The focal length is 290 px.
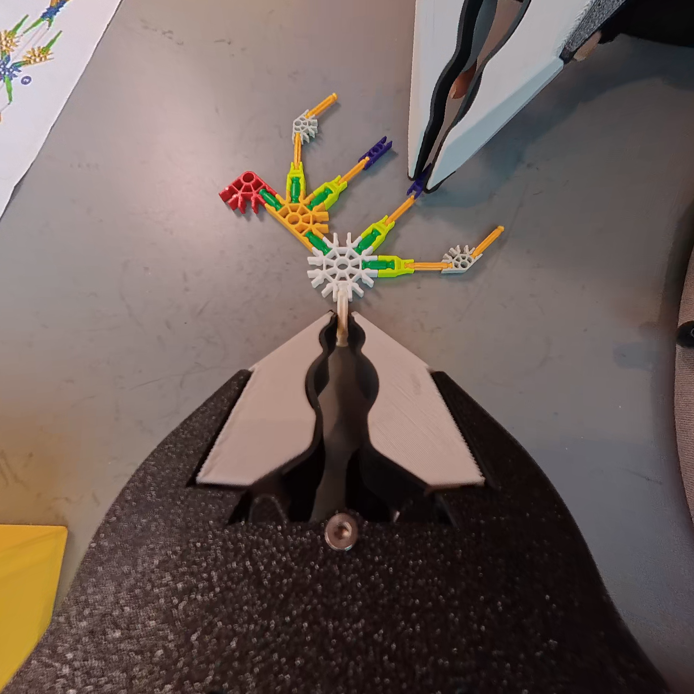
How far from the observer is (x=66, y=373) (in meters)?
0.152

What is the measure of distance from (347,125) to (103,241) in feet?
0.523

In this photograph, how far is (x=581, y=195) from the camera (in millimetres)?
167

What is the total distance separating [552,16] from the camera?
0.332 feet

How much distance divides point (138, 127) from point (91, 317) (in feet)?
0.405

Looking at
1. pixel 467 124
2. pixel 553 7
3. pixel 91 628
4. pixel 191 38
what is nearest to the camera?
pixel 91 628

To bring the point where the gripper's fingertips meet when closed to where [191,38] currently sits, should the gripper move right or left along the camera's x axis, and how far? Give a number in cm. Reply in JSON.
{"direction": "left", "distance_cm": 10.4}

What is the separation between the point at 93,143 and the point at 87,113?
23mm

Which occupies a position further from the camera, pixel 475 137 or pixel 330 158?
pixel 330 158

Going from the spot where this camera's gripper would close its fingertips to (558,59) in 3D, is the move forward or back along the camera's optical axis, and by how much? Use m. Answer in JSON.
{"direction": "back", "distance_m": 0.046}

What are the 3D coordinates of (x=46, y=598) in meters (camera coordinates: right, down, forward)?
(-0.123, 0.103, 0.119)

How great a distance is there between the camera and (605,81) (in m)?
0.181

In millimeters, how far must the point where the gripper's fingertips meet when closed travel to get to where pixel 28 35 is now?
292

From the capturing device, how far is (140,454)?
5.65 inches

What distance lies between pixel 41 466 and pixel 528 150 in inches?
12.34

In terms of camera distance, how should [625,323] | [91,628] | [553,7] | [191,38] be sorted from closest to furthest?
[91,628], [553,7], [625,323], [191,38]

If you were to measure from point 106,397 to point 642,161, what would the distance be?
325 mm

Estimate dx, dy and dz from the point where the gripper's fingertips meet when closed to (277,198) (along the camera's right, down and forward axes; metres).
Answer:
(-0.039, -0.070, 0.013)

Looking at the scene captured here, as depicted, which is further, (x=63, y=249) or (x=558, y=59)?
(x=63, y=249)

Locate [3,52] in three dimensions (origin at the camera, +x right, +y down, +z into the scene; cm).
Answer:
(-22.8, -19.5, 19.3)

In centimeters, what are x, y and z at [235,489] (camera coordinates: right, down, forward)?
(-2.4, 3.1, 6.3)

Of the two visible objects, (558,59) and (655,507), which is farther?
(655,507)

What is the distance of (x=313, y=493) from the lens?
0.139 meters

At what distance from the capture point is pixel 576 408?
0.144 m

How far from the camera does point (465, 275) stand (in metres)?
0.159

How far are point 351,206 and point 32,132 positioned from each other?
0.205m

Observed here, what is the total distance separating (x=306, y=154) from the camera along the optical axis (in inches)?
6.92
